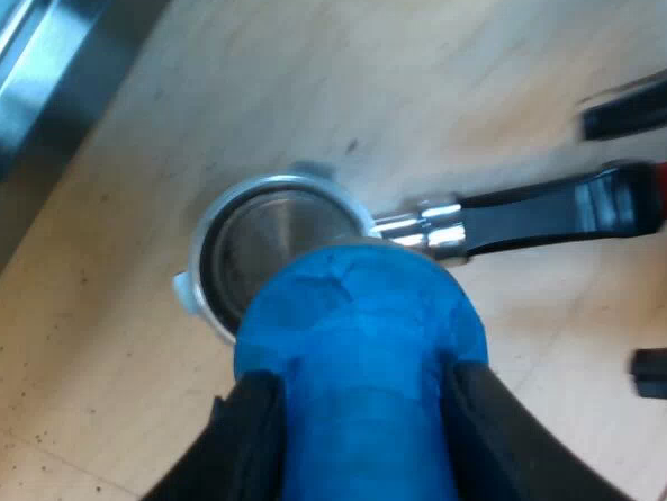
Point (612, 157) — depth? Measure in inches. About 10.3 inches.
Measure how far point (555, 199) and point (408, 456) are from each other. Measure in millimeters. Straight line: 155 millimeters.
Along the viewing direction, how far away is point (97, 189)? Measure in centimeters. About 24.0 centimeters.
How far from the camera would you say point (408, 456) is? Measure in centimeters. Estimated at 9.6 centimeters.
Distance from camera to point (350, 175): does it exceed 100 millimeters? Yes
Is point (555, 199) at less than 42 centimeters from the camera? Yes
